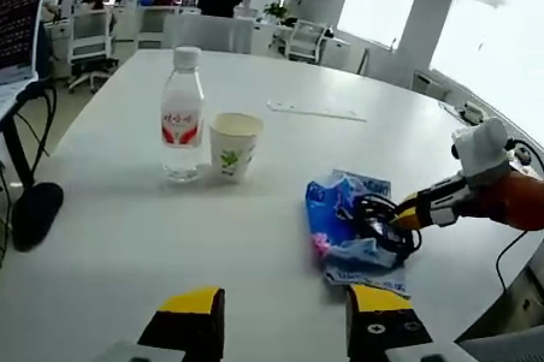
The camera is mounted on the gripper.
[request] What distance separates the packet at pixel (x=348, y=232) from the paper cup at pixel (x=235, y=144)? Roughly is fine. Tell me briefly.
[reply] Roughly 18 cm in a straight line.
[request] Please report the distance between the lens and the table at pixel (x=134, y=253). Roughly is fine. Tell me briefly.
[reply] About 22 cm from the camera.
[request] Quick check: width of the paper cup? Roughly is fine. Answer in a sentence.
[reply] I'd put it at 6 cm.
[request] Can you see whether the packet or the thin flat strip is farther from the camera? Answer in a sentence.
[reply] The thin flat strip is further.
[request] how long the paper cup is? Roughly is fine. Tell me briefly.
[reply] Probably 9 cm.
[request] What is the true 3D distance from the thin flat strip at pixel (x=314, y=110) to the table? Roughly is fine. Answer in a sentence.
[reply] My estimate is 55 cm.
